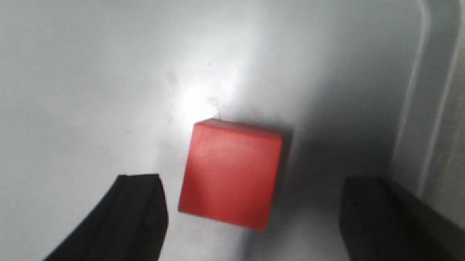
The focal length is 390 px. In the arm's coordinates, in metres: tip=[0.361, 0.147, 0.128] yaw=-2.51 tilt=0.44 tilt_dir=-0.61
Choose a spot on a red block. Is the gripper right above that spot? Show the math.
Red block: pixel (234, 158)
Going straight down, the gripper lands at: (257, 184)
Error right in the picture ≈ -0.009 m
Error up in the picture ≈ 0.010 m
Picture right, in the arm's axes = (cos(yaw), sin(yaw)) = (cos(-2.51), sin(-2.51)) = (-0.807, -0.590)
Picture up, in the arm's axes = (-sin(yaw), cos(yaw)) = (0.590, -0.807)
Move = error right × picture right + error up × picture up = -0.009 × (-0.807, -0.590) + 0.010 × (0.590, -0.807) = (0.013, -0.003) m
New position = tip + move = (0.361, 0.147) + (0.013, -0.003) = (0.374, 0.144) m
Distance to move = √(0.013² + (-0.003)²) = 0.013 m
Lined up (within 0.02 m)? 0.013 < 0.02, so yes
